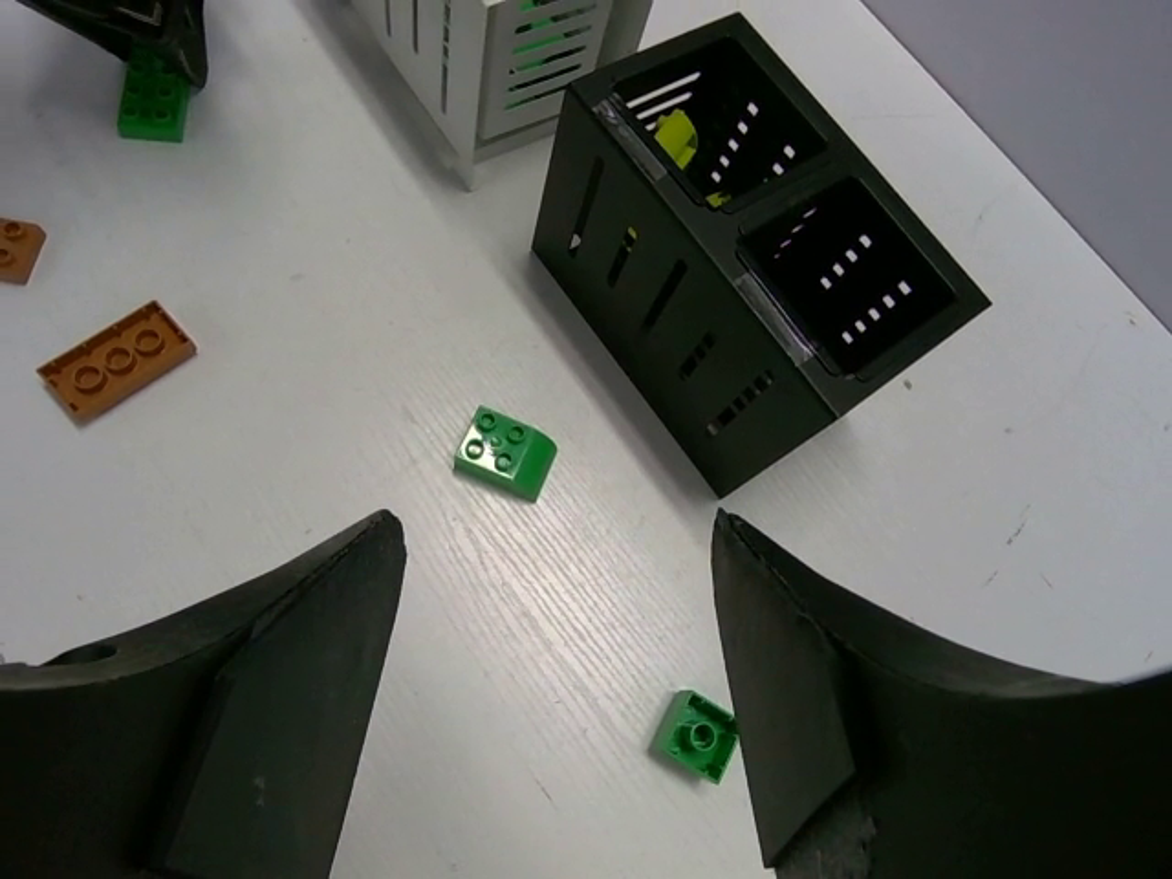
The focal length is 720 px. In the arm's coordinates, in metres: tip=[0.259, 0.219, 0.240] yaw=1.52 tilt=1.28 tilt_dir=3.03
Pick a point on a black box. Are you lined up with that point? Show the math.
Black box: at (759, 282)
Spot straight below the gripper: (480, 649)
Gap right in the picture ≈ 0.097 m
Gap up in the picture ≈ 0.136 m
Picture right, in the arm's axes = (cos(yaw), sin(yaw)) = (cos(1.52), sin(1.52)) = (0.051, 0.999)
Picture up, in the arm's axes = (-sin(yaw), cos(yaw)) = (-0.999, 0.051)
Move = gap right × picture right + gap up × picture up = 0.097 × (0.051, 0.999) + 0.136 × (-0.999, 0.051) = (-0.131, 0.104) m
Goal = tip + move = (0.259, 0.219) + (-0.131, 0.104) = (0.128, 0.323) m
Length of the move = √((-0.131)² + 0.104²) = 0.167 m
Lined up (within 0.02 m)? 0.167 ≥ 0.02, so no
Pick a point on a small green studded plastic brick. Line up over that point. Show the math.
Small green studded plastic brick: at (502, 449)
Spot straight below the gripper: (480, 649)
Gap right in the picture ≈ 0.004 m
Gap up in the picture ≈ 0.098 m
Picture right, in the arm's axes = (cos(yaw), sin(yaw)) = (cos(1.52), sin(1.52)) = (0.051, 0.999)
Picture up, in the arm's axes = (-sin(yaw), cos(yaw)) = (-0.999, 0.051)
Move = gap right × picture right + gap up × picture up = 0.004 × (0.051, 0.999) + 0.098 × (-0.999, 0.051) = (-0.098, 0.009) m
Goal = tip + move = (0.259, 0.219) + (-0.098, 0.009) = (0.161, 0.228) m
Length of the move = √((-0.098)² + 0.009²) = 0.098 m
Lined up before the move (within 0.02 m)? 0.098 ≥ 0.02, so no
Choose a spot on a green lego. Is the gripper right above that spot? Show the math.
Green lego: at (152, 110)
Spot straight below the gripper: (480, 649)
Gap right in the picture ≈ -0.206 m
Gap up in the picture ≈ 0.288 m
Picture right, in the arm's axes = (cos(yaw), sin(yaw)) = (cos(1.52), sin(1.52)) = (0.051, 0.999)
Picture up, in the arm's axes = (-sin(yaw), cos(yaw)) = (-0.999, 0.051)
Move = gap right × picture right + gap up × picture up = -0.206 × (0.051, 0.999) + 0.288 × (-0.999, 0.051) = (-0.298, -0.191) m
Goal = tip + move = (0.259, 0.219) + (-0.298, -0.191) = (-0.039, 0.028) m
Length of the move = √((-0.298)² + (-0.191)²) = 0.354 m
Lined up (within 0.02 m)? 0.354 ≥ 0.02, so no
